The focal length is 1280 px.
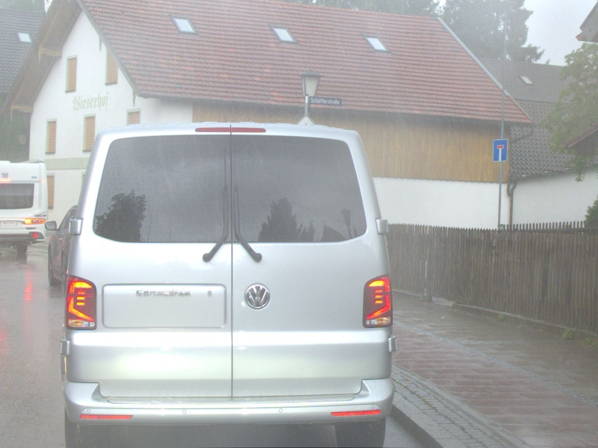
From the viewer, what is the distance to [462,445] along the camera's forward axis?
660cm

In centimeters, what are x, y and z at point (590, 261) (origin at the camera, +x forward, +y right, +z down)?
(1335, 304, 39)

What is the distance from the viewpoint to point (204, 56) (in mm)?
43422

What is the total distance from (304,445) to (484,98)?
1613 inches

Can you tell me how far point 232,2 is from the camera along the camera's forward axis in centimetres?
4783

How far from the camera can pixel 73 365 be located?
259 inches

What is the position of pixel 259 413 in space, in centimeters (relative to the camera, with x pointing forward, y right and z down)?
(662, -21, 97)

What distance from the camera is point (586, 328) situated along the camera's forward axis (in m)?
13.4

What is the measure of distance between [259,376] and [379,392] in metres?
0.63

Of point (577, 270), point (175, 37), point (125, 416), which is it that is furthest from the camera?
point (175, 37)

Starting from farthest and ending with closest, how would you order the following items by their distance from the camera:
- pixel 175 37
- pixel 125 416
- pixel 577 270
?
pixel 175 37 → pixel 577 270 → pixel 125 416

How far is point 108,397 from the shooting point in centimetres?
656

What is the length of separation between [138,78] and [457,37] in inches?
548

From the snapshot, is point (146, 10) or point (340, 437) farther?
point (146, 10)

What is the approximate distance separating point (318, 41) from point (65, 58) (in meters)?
9.90

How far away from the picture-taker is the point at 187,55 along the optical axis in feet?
141

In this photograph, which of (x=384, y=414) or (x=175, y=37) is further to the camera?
(x=175, y=37)

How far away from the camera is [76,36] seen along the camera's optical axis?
4830cm

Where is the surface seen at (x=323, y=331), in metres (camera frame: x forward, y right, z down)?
(6.66, 0.13, 0.56)

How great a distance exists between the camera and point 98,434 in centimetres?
651

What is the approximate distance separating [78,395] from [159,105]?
35901 millimetres

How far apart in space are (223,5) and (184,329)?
41.8m

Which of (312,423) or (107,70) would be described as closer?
(312,423)
